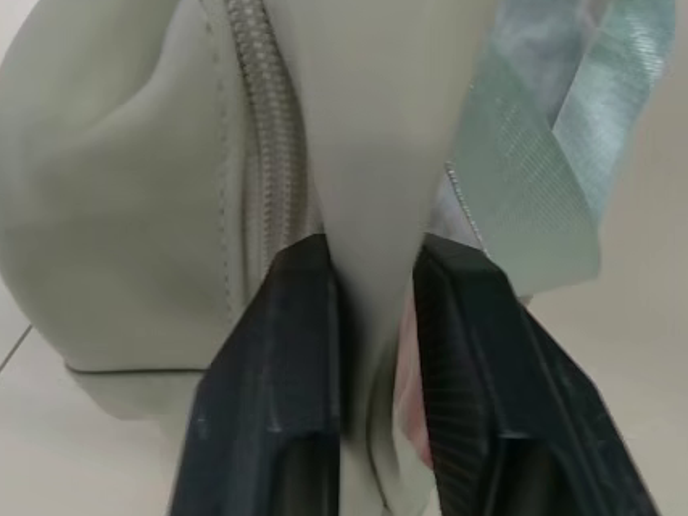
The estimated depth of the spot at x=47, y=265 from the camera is 11.2 cm.
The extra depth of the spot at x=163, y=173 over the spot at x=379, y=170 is 2.4 cm.
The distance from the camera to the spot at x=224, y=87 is 9.1 cm.
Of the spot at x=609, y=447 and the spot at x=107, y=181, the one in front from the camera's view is the spot at x=609, y=447.
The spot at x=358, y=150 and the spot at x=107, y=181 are 4.7 cm apart.
